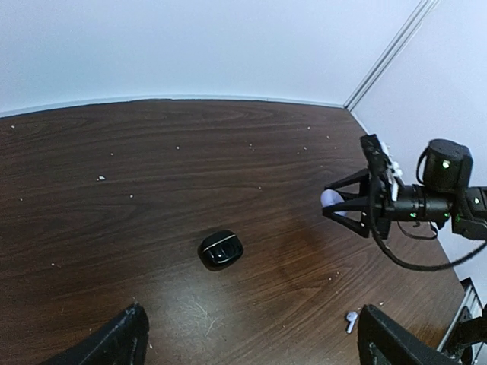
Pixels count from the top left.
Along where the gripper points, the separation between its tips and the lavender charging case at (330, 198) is 28.2 cm.
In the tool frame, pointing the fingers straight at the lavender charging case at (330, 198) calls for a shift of 12.0 cm to the right and 8.3 cm down.
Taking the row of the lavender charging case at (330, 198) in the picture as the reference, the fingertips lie below it.
